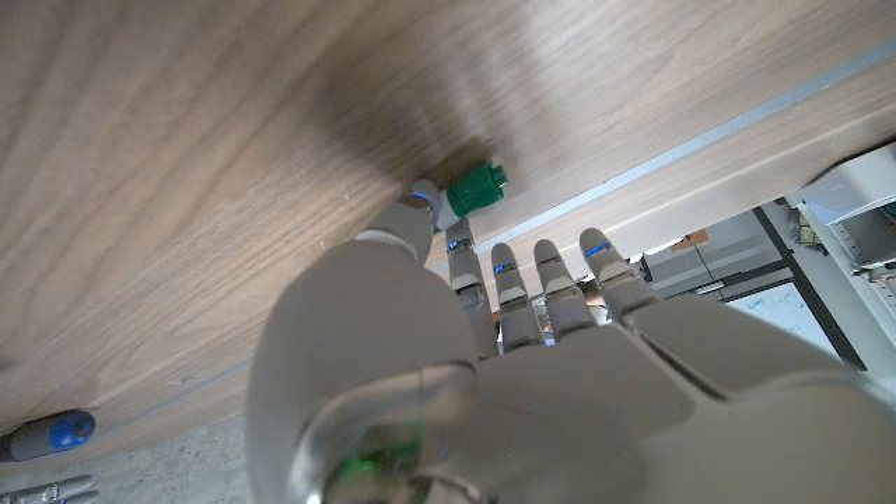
[request] Quick question, how long is the green cap at (473, 193)?
[reply] 3 centimetres
[request] How far is the green cap at (473, 193) from me, looking through this camera?
[reply] 14 centimetres
